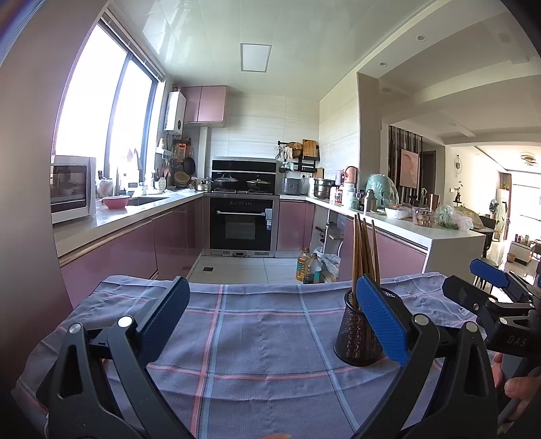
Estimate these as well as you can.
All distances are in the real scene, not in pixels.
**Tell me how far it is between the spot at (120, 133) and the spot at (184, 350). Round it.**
roughly 7 ft

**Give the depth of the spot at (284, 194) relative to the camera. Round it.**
roughly 9 ft

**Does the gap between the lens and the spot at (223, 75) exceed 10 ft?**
nope

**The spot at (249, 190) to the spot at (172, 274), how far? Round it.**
roughly 5 ft

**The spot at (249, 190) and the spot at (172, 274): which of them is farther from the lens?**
the spot at (249, 190)

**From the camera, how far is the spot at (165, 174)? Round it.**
roughly 7 ft

